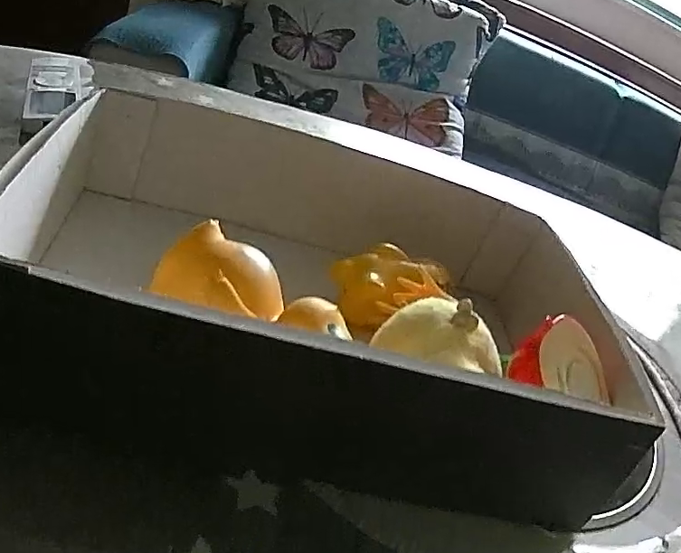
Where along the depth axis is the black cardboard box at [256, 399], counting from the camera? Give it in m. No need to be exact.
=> 0.22
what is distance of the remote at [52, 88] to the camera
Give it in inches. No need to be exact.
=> 19
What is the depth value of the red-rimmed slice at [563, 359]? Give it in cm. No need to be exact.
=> 27
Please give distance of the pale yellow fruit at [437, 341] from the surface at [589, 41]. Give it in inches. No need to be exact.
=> 84
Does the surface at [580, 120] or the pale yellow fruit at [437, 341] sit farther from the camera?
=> surface at [580, 120]
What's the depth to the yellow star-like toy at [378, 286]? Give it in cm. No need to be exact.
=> 32
